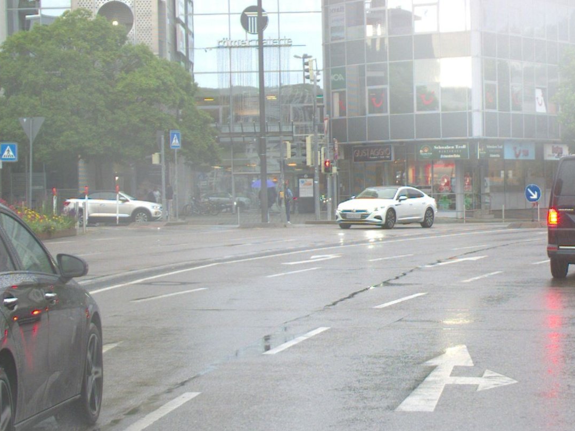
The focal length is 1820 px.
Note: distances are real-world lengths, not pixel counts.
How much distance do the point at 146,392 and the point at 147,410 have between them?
912 millimetres

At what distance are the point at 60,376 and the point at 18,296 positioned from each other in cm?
38

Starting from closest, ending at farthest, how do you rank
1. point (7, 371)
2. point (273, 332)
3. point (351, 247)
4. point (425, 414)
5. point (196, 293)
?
point (7, 371) → point (425, 414) → point (273, 332) → point (196, 293) → point (351, 247)

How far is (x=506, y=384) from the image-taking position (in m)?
12.9

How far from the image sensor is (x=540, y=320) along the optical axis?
18.3 metres

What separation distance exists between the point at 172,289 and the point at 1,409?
1653 cm

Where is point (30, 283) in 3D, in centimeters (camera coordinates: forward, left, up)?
(756, 106, -28)

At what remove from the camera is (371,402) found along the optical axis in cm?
1187

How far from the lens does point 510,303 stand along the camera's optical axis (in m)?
20.9

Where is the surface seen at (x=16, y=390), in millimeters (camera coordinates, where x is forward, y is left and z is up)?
(7566, 1121, -719)

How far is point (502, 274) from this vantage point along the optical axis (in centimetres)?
2648

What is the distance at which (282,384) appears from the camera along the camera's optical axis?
12.8m

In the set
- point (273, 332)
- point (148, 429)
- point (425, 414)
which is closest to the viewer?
point (148, 429)

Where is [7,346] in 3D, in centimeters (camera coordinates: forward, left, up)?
(807, 124, -57)

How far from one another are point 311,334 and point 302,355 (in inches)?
74.4

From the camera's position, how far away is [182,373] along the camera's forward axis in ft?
44.0

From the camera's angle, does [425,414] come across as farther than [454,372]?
No

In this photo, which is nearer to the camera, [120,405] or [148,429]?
[148,429]

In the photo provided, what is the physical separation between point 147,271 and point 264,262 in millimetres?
3214

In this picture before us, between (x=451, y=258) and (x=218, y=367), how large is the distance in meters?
17.3

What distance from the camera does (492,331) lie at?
1717cm

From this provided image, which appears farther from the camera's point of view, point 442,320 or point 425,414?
point 442,320

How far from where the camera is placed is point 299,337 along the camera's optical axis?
16612 millimetres
